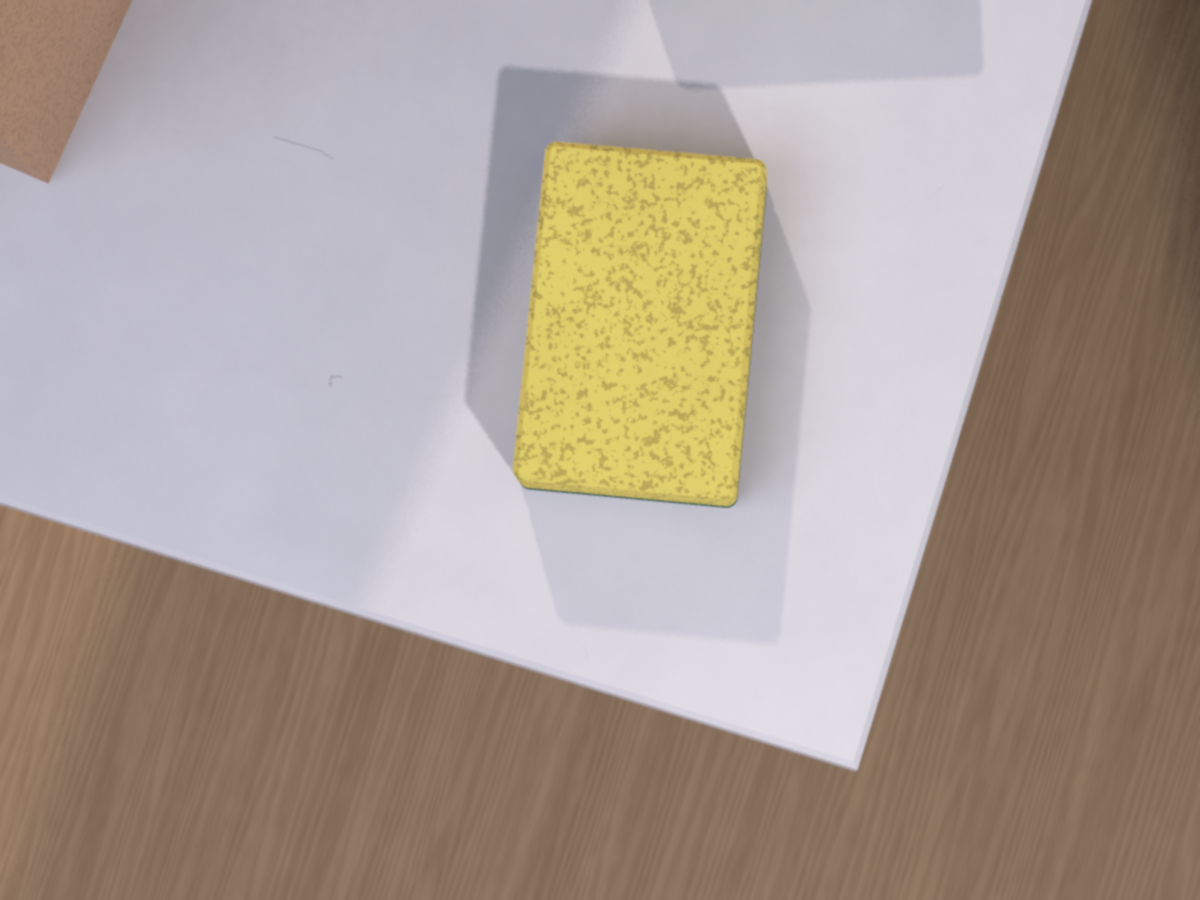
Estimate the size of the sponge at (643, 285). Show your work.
Physical size ≈ 11.1 cm
Edge pixels: (623, 498), (656, 150)
Size in the image = √((656 − 623)² + (498 − 150)²) = 350 px
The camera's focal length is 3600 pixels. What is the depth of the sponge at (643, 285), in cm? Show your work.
Depth = focal length × physical size ÷ size in the image = 3600 × 11.1 ÷ 350 = 114.2 cm
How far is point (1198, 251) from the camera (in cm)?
197.8
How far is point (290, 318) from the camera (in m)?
1.176
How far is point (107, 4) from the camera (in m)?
1.164
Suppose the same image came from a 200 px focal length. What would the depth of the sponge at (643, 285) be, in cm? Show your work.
Depth = focal length × physical size ÷ size in the image = 200 × 11.1 ÷ 350 = 6.3 cm
